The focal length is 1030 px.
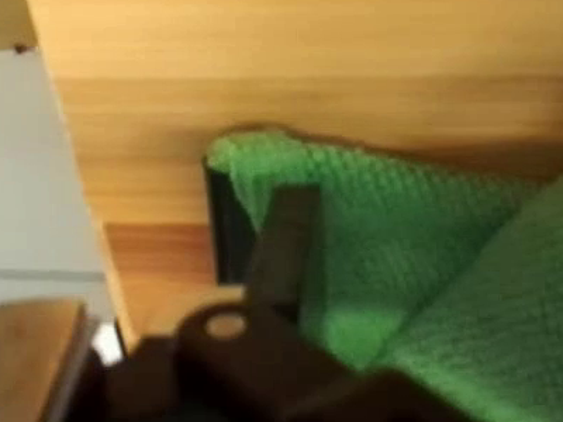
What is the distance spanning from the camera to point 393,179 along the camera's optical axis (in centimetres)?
17.4

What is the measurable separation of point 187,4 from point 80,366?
7.8 centimetres

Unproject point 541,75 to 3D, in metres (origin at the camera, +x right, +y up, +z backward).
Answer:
(0.043, 0.022, -0.166)

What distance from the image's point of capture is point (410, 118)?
176 millimetres

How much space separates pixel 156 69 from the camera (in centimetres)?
18.1

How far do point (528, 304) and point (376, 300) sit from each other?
0.034m

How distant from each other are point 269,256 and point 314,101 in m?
0.051

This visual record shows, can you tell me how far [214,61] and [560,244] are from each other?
0.066m

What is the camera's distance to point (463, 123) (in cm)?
17.5

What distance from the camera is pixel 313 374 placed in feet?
0.351

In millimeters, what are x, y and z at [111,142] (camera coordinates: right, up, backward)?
(-30, 13, -192)

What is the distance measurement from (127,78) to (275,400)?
9.4 cm

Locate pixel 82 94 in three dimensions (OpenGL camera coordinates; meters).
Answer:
(-0.034, 0.021, -0.188)

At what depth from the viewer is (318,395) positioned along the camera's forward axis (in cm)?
9.9

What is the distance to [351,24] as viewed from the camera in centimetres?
16.8

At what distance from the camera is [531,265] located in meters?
0.155

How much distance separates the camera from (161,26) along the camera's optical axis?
0.175 metres
